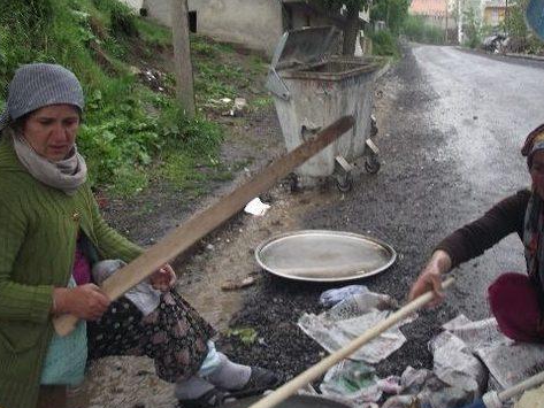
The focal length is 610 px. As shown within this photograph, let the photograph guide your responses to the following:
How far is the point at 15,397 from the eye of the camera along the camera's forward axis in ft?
8.32

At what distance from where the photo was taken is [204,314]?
4.48m

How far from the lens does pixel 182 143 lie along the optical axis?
8.30 meters

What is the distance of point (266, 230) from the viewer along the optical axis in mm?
6176

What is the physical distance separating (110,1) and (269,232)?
28.5ft

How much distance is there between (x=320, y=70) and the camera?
26.6 feet

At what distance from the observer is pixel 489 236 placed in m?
2.97

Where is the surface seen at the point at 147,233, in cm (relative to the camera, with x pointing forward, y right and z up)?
(560, -113, -27)

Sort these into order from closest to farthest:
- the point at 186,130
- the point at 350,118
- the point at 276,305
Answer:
the point at 350,118, the point at 276,305, the point at 186,130

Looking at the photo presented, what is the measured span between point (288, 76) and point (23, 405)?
5031 mm

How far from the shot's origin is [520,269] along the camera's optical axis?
15.8 ft

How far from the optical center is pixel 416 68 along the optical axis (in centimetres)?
2569

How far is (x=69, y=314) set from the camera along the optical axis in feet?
7.78

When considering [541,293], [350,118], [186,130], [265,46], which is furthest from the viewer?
[265,46]

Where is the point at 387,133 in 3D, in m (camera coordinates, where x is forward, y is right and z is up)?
(10.99, 2.10, 1.28)

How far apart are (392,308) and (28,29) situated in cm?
650

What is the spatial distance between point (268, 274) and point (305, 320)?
3.21ft

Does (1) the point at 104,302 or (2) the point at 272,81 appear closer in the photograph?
(1) the point at 104,302

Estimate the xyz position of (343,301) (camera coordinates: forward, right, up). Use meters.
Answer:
(4.15, 0.49, -0.67)

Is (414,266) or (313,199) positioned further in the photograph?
(313,199)

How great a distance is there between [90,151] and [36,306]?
4.84 meters

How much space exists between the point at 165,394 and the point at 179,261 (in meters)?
1.87

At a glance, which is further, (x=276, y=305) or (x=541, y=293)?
(x=276, y=305)
